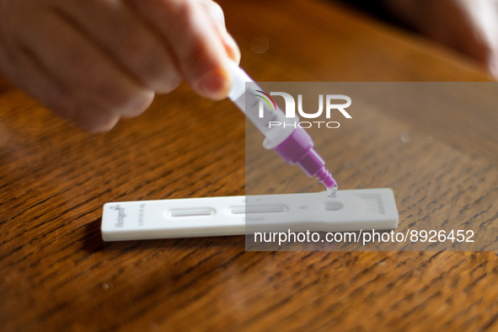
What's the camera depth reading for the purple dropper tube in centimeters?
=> Approx. 15.9 centimetres.
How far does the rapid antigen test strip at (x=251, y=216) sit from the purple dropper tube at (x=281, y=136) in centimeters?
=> Approx. 2.0 centimetres.
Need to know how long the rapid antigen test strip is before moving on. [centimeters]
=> Approx. 7.0 centimetres.
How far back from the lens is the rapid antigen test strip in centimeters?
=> Approx. 16.0 centimetres.
